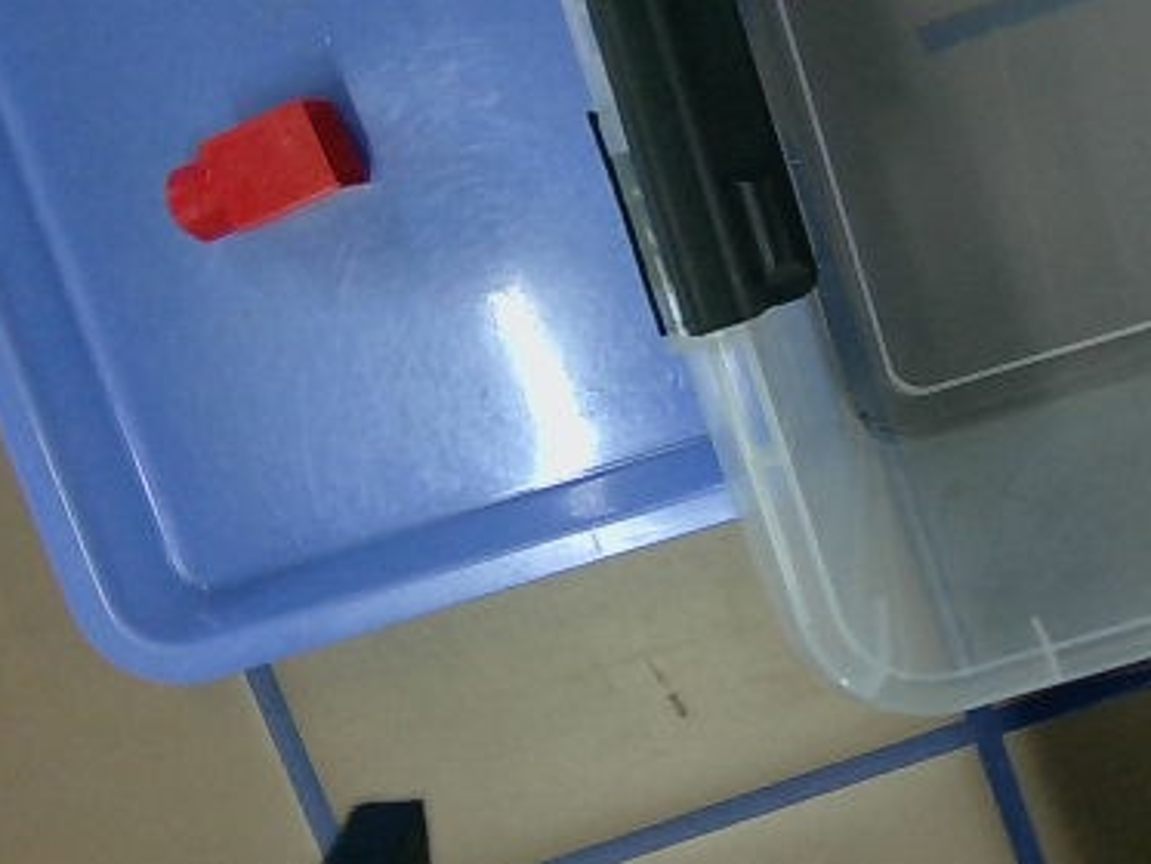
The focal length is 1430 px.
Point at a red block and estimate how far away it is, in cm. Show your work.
Location: (294, 155)
Edge pixels: (169, 209), (351, 131)
Apparent size = sqrt((351 - 169)^2 + (209 - 131)^2) = 198 px
True size ≈ 6.3 cm
Distance = focal length * true size / apparent size = 1430 * 6.3 / 198 = 45.5 cm
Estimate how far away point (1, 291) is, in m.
0.47
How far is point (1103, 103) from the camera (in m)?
0.47
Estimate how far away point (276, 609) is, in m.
0.49
